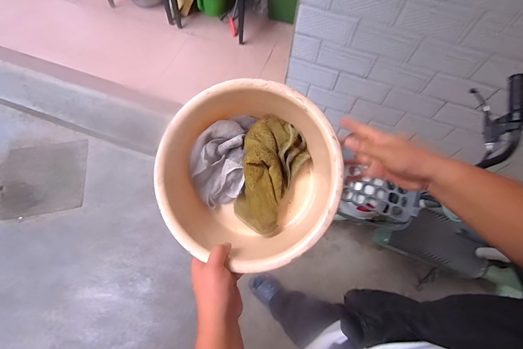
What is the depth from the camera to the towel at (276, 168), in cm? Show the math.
Edge pixels: (289, 122), (245, 224)
Actual span parallel to the image plane ≈ 20.8 cm
Span in the image = √((289 − 245)² + (224 − 122)²) = 111 px
Focal length ≈ 270 px
Distance from the camera = focal length × actual span ÷ span in the image = 270 × 20.8 ÷ 111 = 50.6 cm
